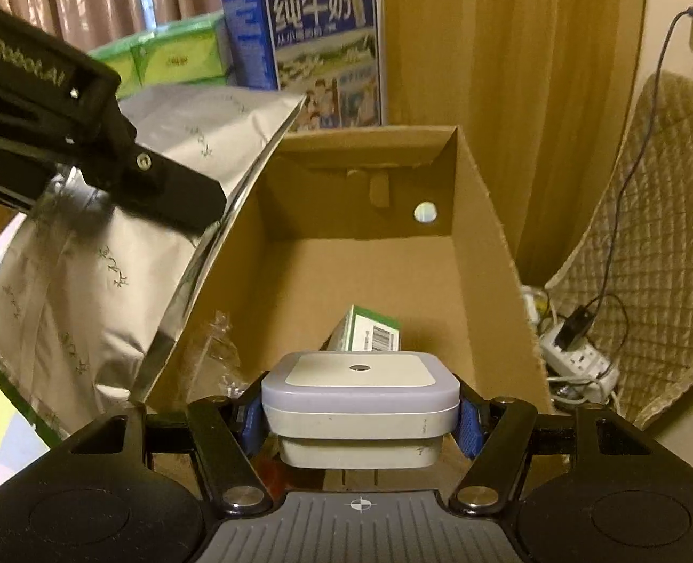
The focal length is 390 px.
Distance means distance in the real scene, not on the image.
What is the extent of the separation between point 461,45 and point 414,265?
41.2 centimetres

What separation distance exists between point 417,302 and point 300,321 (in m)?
0.10

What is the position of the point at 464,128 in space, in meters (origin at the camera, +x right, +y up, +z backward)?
(0.205, 0.269, -0.642)

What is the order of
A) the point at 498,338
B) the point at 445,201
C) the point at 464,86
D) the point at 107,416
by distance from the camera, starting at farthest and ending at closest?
1. the point at 464,86
2. the point at 445,201
3. the point at 498,338
4. the point at 107,416

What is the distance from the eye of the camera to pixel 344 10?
0.47m

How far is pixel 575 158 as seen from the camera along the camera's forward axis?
676mm

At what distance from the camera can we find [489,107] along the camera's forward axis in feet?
2.01

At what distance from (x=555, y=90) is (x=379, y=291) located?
0.53 meters

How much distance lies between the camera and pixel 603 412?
7.6 cm

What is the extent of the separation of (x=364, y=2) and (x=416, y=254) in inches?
15.77

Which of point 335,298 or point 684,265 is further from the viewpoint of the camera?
point 684,265

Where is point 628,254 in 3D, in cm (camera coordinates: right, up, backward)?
(47.8, 4.8, -55.7)

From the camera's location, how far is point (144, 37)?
41.6 cm

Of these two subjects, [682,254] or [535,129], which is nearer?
[682,254]

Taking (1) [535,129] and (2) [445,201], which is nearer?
(2) [445,201]

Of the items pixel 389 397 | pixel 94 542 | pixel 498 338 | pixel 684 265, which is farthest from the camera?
pixel 684 265

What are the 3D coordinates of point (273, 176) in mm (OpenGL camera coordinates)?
(-71, 102, -376)

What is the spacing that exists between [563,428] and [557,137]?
0.74m

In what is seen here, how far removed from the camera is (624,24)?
1.545 feet

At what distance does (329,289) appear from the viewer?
0.37 m

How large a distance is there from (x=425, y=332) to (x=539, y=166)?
546 millimetres

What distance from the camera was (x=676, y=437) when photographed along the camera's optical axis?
49.2 cm

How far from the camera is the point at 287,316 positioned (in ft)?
1.16
